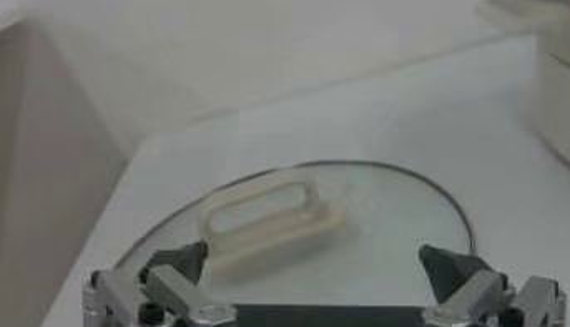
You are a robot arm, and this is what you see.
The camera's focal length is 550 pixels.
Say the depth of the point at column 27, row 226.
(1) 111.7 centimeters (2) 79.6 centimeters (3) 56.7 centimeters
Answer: (2) 79.6 centimeters
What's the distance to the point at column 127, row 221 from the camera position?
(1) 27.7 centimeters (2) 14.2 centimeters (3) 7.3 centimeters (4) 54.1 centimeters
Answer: (4) 54.1 centimeters
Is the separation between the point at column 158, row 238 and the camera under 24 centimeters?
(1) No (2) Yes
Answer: (1) No
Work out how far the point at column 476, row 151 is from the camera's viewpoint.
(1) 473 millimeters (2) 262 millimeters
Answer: (1) 473 millimeters
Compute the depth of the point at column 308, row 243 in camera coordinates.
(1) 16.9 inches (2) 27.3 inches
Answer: (1) 16.9 inches
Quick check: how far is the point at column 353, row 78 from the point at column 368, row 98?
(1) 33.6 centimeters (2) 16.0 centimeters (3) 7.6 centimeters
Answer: (3) 7.6 centimeters
